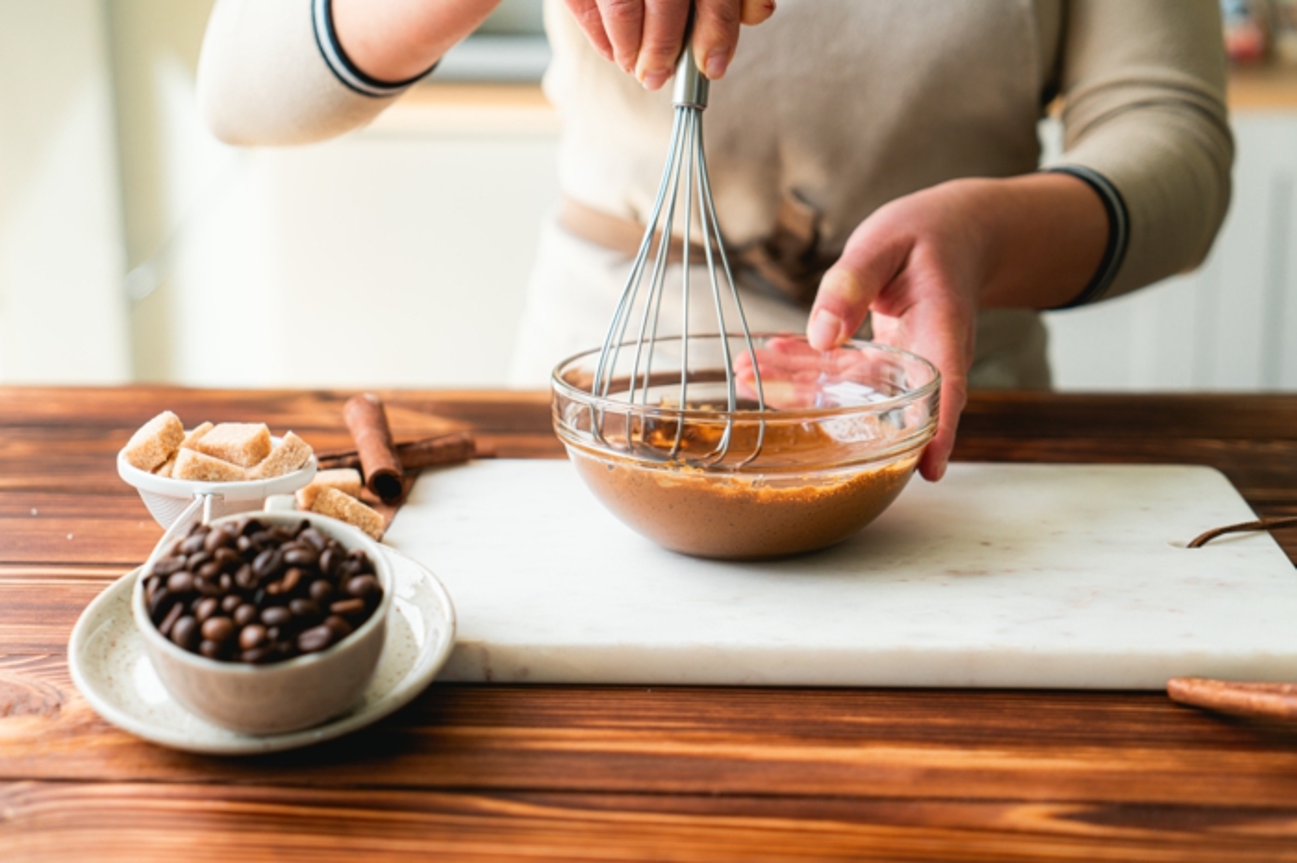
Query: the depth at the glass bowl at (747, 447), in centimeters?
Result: 87.2 centimeters
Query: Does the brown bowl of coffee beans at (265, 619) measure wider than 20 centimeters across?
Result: no
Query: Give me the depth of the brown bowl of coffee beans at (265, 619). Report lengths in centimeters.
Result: 65.5 centimeters
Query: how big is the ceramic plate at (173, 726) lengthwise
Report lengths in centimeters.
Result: 15.2 centimeters
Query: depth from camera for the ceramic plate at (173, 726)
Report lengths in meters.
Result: 0.682 meters
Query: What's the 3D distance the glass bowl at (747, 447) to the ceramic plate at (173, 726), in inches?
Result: 12.5 inches
